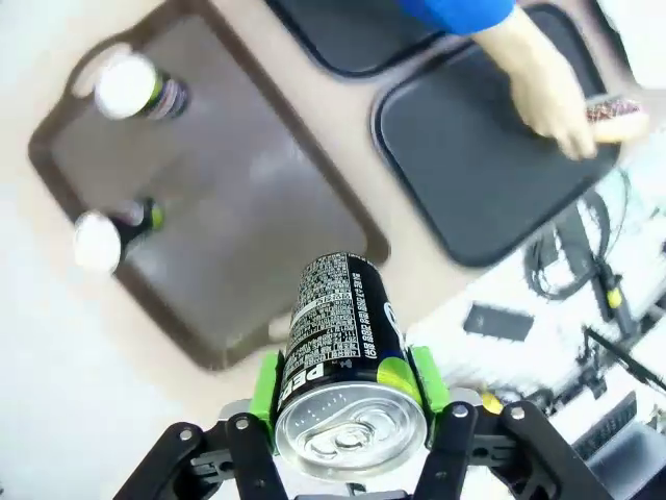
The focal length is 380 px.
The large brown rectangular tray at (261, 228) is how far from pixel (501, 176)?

roughly 11.6 inches

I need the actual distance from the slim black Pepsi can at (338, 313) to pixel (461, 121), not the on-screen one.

roughly 13.7 inches

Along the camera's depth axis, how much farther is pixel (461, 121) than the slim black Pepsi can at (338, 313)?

roughly 10.3 inches

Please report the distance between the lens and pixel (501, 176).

roughly 16.9 inches

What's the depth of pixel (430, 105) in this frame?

roughly 15.5 inches

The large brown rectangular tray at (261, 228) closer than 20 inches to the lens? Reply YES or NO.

YES

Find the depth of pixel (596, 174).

roughly 17.3 inches

